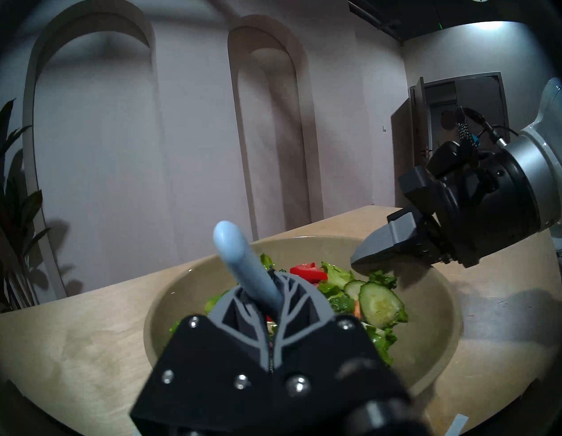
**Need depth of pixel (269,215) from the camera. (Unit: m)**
1.94 m.

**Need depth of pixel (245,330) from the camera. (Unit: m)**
0.09 m.

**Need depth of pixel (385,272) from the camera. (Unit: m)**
0.21 m.

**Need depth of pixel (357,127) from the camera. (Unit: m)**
2.28 m.

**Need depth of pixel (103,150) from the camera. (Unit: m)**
1.14 m.

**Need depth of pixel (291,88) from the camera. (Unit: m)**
1.96 m.

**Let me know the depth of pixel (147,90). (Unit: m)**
1.24 m.

